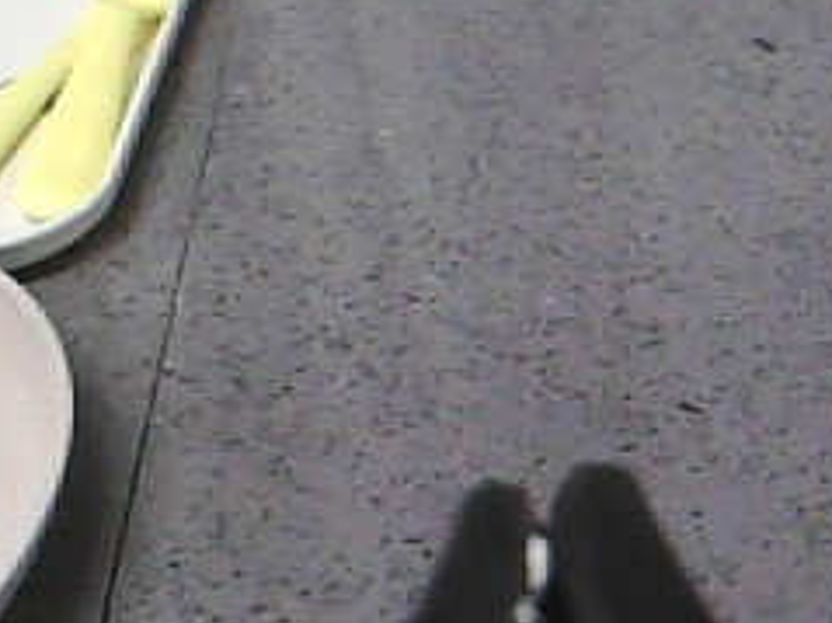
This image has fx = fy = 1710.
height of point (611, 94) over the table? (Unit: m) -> Roughly 0.000 meters.
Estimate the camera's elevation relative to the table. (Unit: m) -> Roughly 0.259 meters.
